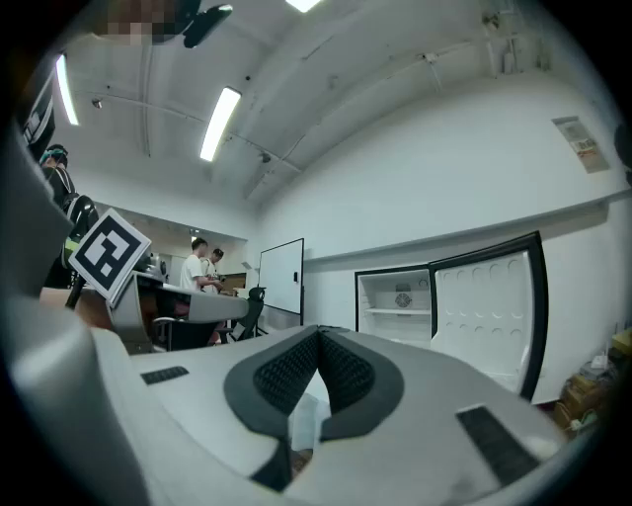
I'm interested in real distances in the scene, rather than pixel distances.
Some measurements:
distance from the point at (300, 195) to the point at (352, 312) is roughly 1.9m
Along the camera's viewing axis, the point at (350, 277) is 1.6m out.
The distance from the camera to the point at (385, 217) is 1.2m.
